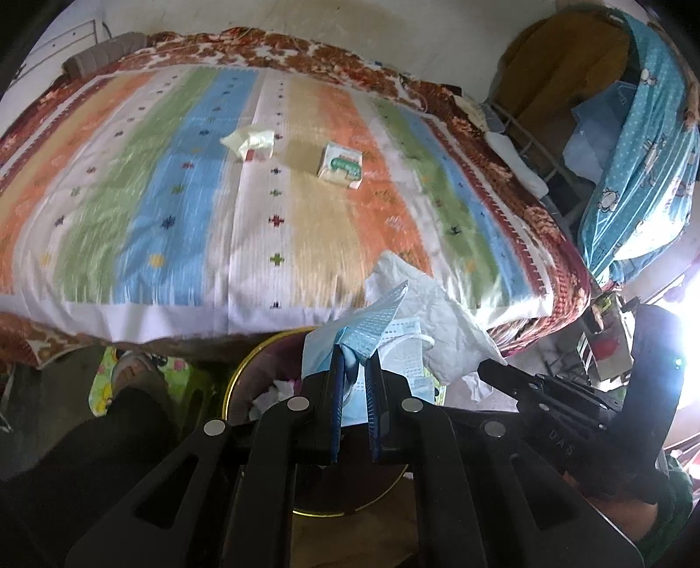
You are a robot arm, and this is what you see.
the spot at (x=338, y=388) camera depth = 9 centimeters.
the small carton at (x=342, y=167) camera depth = 42 centimeters.
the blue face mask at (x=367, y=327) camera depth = 12 centimeters.
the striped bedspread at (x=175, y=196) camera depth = 29 centimeters.
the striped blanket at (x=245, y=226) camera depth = 31 centimeters.
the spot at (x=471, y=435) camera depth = 6 centimeters.
